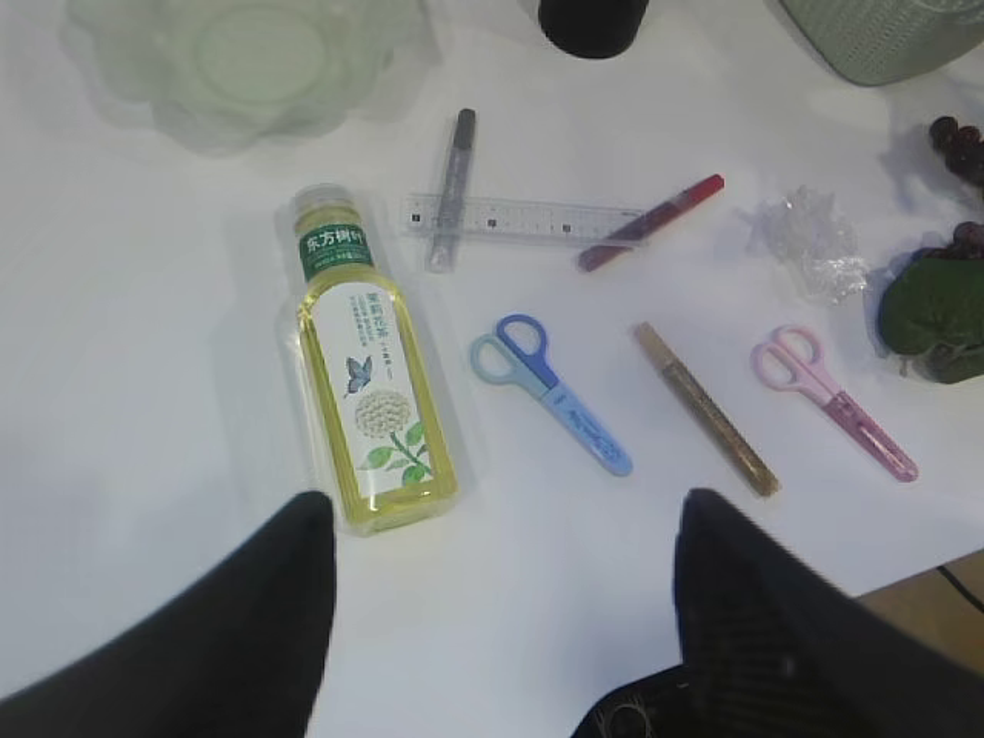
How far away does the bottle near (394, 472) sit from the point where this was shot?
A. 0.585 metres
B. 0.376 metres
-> B
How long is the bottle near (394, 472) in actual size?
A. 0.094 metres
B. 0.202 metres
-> B
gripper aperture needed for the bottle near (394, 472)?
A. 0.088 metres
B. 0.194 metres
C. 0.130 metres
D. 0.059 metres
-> D
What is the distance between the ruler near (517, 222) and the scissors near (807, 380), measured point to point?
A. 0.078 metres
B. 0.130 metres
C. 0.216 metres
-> C
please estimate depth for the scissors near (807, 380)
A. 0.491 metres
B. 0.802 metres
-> A
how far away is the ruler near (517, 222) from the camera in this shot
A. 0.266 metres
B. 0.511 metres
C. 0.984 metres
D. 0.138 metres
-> B
